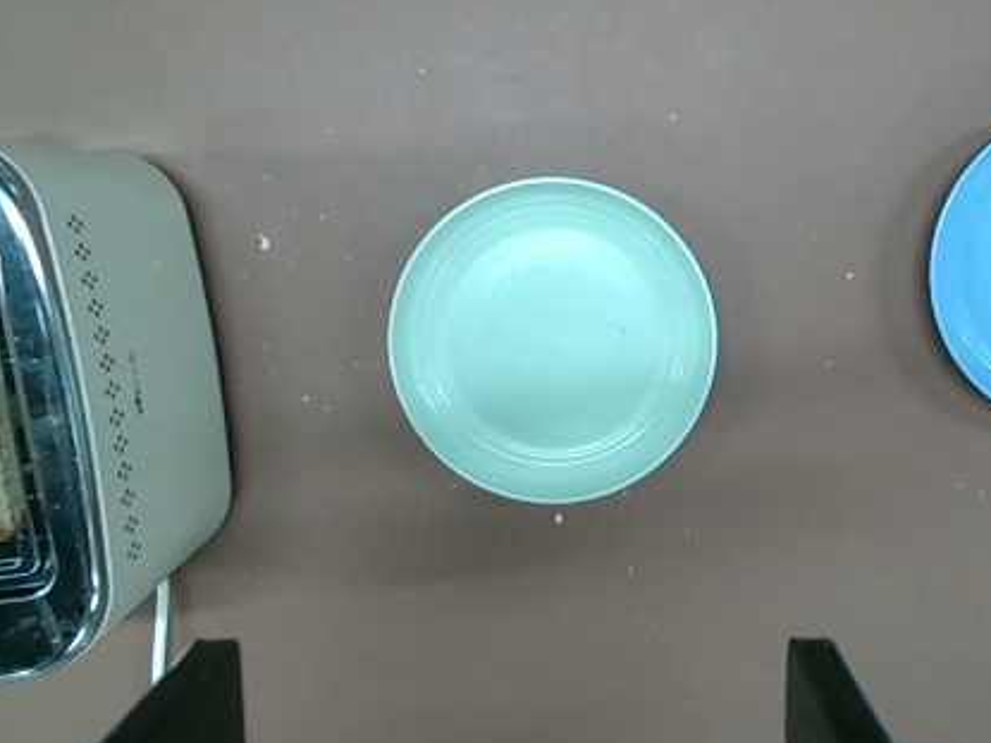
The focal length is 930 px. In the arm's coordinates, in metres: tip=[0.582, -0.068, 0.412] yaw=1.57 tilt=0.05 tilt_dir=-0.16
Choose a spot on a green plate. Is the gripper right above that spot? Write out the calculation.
Green plate: pixel (555, 316)
Where the gripper would land: (564, 319)
Gap right in the image ≈ -0.006 m
Gap up in the image ≈ 0.001 m
Image right, in the arm's axes = (cos(yaw), sin(yaw)) = (cos(1.57), sin(1.57)) = (0.001, 1.000)
Image up, in the arm's axes = (-sin(yaw), cos(yaw)) = (-1.000, 0.001)
Move = gap right × image right + gap up × image up = -0.006 × (0.001, 1.000) + 0.001 × (-1.000, 0.001) = (-0.001, -0.006) m
New position = tip + move = (0.582, -0.068) + (-0.001, -0.006) = (0.581, -0.074) m
Length of the move = √((-0.001)² + (-0.006)²) = 0.006 m
Lined up (within 0.02 m)? 0.006 < 0.02, so yes
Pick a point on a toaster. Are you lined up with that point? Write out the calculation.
Toaster: pixel (72, 244)
Where the gripper would land: (564, 319)
Gap right in the image ≈ -0.222 m
Gap up in the image ≈ 0.060 m
Image right, in the arm's axes = (cos(yaw), sin(yaw)) = (cos(1.57), sin(1.57)) = (0.001, 1.000)
Image up, in the arm's axes = (-sin(yaw), cos(yaw)) = (-1.000, 0.001)
Move = gap right × image right + gap up × image up = -0.222 × (0.001, 1.000) + 0.060 × (-1.000, 0.001) = (-0.060, -0.222) m
New position = tip + move = (0.582, -0.068) + (-0.060, -0.222) = (0.522, -0.290) m
Length of the move = √((-0.060)² + (-0.222)²) = 0.230 m
Lined up (within 0.02 m)? 0.230 ≥ 0.02, so no
